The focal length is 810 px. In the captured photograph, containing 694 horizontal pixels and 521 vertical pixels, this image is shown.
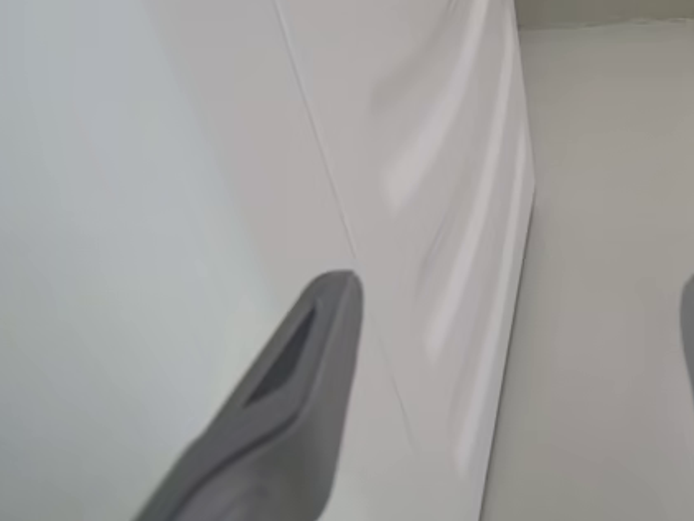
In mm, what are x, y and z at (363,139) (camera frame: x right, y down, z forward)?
(6, -43, 288)

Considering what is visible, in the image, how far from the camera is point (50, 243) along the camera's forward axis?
0.776ft

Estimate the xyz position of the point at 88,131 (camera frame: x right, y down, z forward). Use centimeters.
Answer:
(-6.0, -3.1, 20.2)

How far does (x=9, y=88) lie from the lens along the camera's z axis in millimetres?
200

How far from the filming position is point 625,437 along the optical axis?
49.8 cm

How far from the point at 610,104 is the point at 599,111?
0.015 m

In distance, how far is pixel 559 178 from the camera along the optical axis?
0.707 meters

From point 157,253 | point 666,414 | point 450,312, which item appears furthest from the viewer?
point 666,414

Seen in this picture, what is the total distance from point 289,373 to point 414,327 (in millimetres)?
258

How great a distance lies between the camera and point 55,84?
195 mm

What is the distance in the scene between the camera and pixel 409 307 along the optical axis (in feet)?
1.126

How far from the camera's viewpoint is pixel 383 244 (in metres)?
0.307

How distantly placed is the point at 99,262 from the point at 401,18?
0.156 m

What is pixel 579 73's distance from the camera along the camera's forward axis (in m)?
0.822

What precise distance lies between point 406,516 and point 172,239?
6.92 inches

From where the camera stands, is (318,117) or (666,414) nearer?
(318,117)

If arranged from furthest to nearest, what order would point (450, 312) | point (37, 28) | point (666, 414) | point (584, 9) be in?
1. point (584, 9)
2. point (666, 414)
3. point (450, 312)
4. point (37, 28)

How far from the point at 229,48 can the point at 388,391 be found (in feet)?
0.522

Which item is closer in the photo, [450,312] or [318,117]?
[318,117]

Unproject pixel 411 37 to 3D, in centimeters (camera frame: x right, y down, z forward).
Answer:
(2.6, -9.3, 33.6)

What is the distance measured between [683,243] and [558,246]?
99mm

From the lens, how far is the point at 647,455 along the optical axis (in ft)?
1.591
